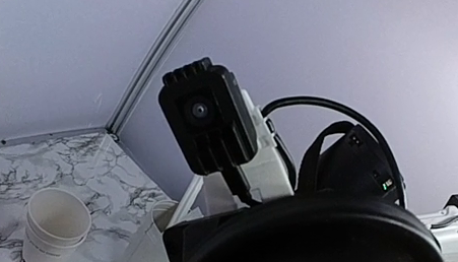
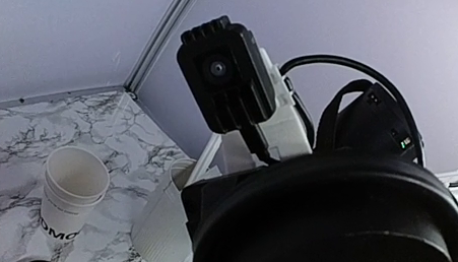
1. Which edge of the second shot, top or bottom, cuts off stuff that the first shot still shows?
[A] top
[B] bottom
A
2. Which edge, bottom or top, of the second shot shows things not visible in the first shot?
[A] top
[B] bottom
B
